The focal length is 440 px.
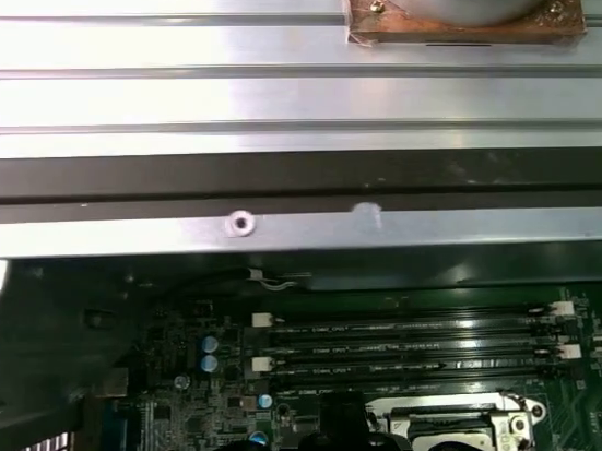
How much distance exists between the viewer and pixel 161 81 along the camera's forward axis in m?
0.280

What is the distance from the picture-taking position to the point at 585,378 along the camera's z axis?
0.213 metres

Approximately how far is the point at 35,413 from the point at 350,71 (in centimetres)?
24.6

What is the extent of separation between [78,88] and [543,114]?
29.7cm

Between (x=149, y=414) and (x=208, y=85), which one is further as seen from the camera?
(x=208, y=85)

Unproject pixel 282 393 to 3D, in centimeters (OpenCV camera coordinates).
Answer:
(-0.9, 8.3, 21.0)

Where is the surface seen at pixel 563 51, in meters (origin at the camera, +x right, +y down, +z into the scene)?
(0.175, -0.116, 0.287)

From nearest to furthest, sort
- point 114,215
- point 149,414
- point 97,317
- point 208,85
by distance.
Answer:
point 114,215, point 97,317, point 149,414, point 208,85

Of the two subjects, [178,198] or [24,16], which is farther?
[24,16]

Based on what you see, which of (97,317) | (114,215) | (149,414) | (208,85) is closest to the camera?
(114,215)

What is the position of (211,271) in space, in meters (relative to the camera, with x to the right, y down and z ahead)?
(-0.034, 0.017, 0.165)

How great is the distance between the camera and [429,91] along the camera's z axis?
0.280m

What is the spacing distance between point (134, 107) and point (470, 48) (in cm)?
22.1

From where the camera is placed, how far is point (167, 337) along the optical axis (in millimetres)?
218

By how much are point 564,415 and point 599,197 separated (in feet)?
0.587

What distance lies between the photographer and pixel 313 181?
0.263 ft

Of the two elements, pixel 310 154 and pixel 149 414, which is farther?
pixel 149 414

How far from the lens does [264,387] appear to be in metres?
0.194

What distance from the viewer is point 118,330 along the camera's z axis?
160mm

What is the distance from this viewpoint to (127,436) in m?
0.201

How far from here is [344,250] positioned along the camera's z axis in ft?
0.263

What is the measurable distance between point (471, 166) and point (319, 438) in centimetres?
7.7

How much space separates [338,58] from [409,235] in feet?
0.767
